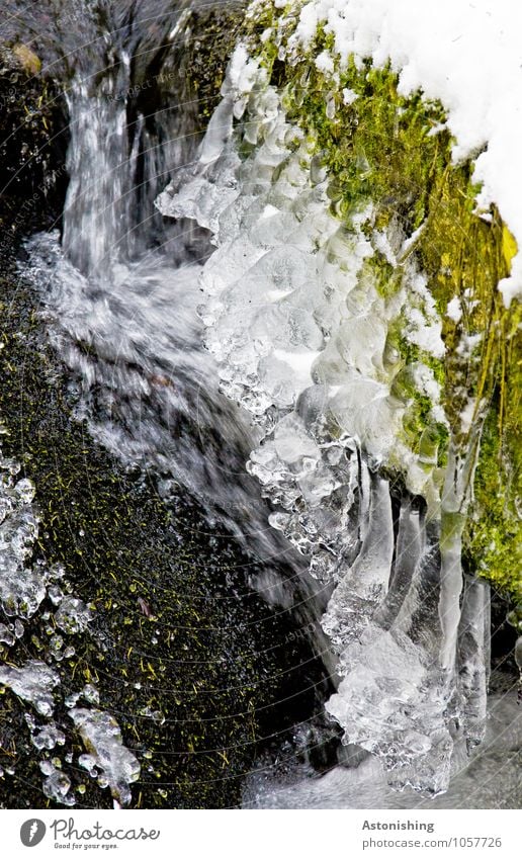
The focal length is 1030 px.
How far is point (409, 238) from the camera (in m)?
0.892
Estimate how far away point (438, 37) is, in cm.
85.1
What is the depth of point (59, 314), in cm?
102.5
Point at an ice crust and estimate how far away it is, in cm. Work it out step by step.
Position in the image: (339, 429)
Edges: (236, 53), (442, 787)
Span in the image = sqrt((442 - 236)**2 + (787 - 53)**2) = 762 px
Real span ~ 70.0 cm
Distance = focal length * real span / span in the image = 1030 * 70.0 / 762 = 94.6 cm
